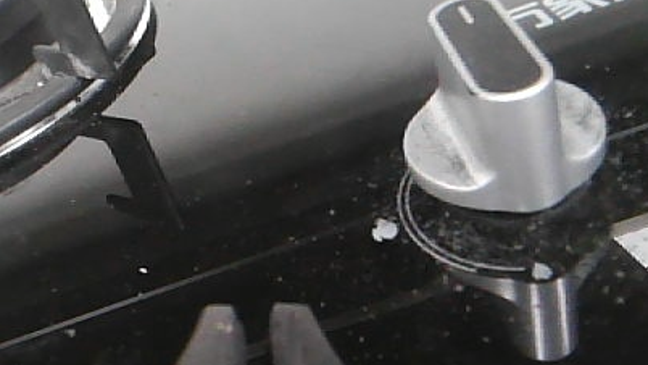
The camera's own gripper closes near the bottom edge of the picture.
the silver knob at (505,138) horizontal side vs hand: Right.
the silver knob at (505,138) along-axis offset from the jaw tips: 0.048 m.
